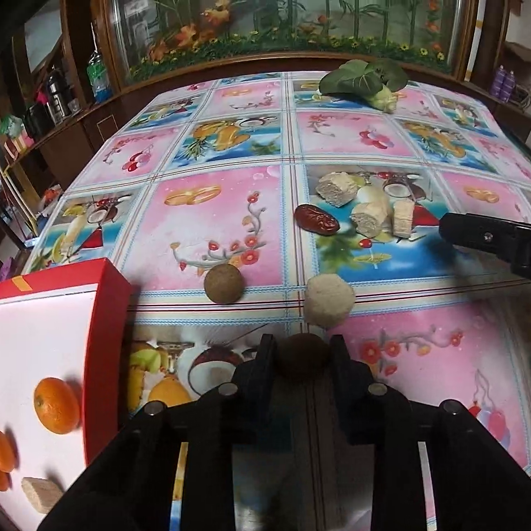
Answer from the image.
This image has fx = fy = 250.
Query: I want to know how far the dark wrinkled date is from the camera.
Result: ~166 mm
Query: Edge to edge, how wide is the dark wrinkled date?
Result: ~17 mm
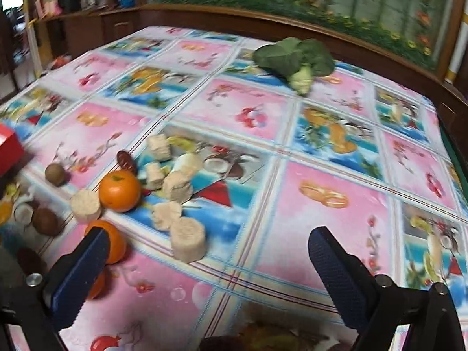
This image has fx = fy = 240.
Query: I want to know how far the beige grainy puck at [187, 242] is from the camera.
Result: ~154 mm
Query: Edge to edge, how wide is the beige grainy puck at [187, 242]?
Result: ~23 mm
